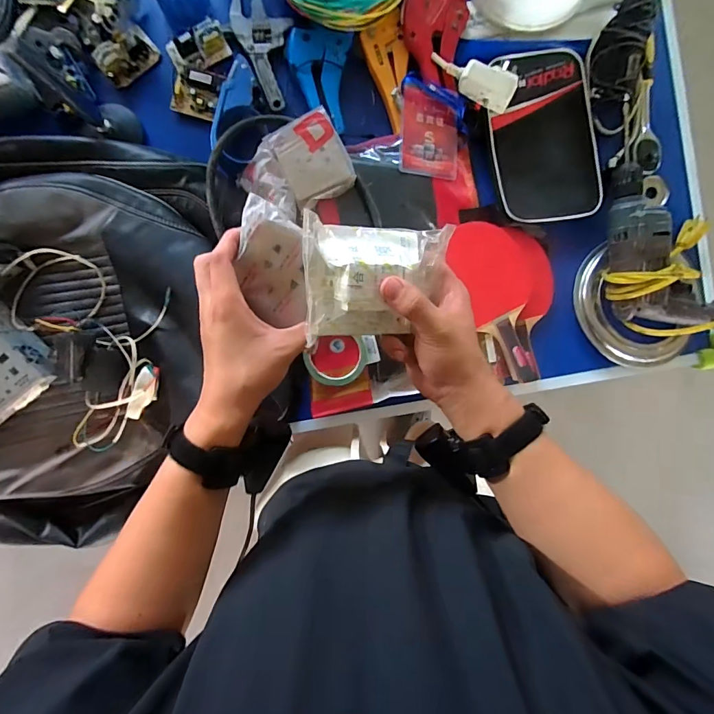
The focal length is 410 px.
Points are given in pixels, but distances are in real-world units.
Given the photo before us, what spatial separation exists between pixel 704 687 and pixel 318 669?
0.216 metres

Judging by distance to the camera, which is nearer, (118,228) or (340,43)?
(118,228)

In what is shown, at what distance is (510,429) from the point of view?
1.137ft

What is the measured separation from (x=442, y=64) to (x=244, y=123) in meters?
0.315

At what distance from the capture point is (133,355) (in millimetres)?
604

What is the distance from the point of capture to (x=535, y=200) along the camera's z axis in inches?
25.81

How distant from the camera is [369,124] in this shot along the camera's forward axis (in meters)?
0.671

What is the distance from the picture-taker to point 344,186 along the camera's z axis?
60.5cm

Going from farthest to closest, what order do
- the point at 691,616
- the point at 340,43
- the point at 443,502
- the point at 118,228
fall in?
the point at 340,43 > the point at 118,228 > the point at 443,502 > the point at 691,616

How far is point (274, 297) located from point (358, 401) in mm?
326

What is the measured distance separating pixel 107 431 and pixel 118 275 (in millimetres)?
232

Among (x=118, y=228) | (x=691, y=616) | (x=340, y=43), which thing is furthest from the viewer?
(x=340, y=43)

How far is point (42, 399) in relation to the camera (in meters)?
0.643

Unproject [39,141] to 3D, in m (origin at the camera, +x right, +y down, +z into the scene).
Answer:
(-0.444, -0.301, 0.576)

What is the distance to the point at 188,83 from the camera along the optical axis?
644 mm

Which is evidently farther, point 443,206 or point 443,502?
point 443,206

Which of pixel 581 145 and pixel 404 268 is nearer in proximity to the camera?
pixel 404 268

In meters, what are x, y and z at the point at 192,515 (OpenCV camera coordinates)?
(-0.137, 0.131, 0.343)

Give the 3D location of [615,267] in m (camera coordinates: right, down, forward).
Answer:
(0.412, -0.143, 0.657)

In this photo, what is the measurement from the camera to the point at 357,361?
64.3cm

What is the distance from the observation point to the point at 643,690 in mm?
225

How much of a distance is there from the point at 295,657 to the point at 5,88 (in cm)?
82.1

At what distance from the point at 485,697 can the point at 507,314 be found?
0.524m
